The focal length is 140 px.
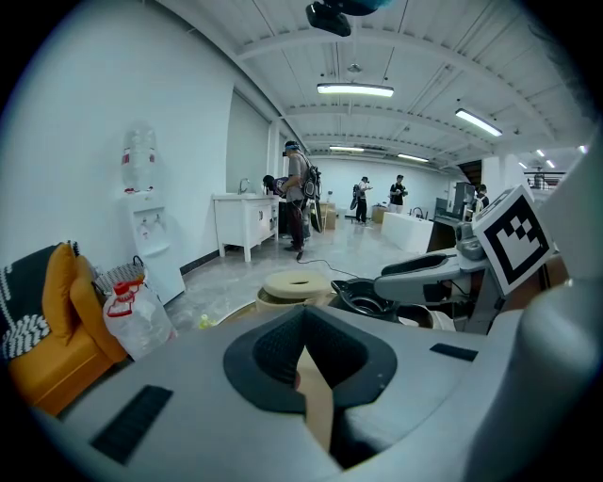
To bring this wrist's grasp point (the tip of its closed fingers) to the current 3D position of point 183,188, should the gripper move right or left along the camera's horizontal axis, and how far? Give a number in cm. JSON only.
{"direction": "left", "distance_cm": 117.9}

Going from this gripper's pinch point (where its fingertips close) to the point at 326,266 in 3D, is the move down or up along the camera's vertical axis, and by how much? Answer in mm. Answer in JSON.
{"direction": "down", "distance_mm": 285}

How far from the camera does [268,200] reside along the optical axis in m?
2.029

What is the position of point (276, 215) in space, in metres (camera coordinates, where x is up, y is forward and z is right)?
(0.405, 2.376, -0.430)

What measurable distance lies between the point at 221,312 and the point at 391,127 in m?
4.987

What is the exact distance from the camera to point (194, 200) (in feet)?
4.223

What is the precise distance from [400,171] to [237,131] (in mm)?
5397

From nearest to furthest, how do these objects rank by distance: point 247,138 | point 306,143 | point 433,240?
point 433,240
point 247,138
point 306,143

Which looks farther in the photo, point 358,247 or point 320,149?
point 320,149

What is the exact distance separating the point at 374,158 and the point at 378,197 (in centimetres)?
142.5

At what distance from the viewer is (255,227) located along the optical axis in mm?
1759

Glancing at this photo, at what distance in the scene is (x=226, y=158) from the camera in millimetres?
1684

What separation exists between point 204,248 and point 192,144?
3.837 ft

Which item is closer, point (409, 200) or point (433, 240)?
point (433, 240)

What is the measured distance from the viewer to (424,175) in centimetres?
415.8

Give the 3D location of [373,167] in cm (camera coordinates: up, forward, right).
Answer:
(262.1, 455.3, 260.9)

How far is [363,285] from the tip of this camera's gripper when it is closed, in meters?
0.166

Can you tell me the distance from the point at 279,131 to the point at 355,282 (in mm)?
4122

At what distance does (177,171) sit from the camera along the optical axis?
1.023 metres

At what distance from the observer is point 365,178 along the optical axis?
167.74 inches

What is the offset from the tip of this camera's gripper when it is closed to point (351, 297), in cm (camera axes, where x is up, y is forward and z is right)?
(-4.7, 11.7, 7.8)

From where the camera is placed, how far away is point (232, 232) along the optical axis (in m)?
1.626

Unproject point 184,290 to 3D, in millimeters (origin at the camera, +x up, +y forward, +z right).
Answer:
(-463, 1020, -1051)

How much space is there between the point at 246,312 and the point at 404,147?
5649 millimetres

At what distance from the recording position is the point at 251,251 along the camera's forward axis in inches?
77.97

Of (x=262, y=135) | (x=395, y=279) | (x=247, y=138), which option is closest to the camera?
(x=395, y=279)

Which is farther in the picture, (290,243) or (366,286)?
(290,243)
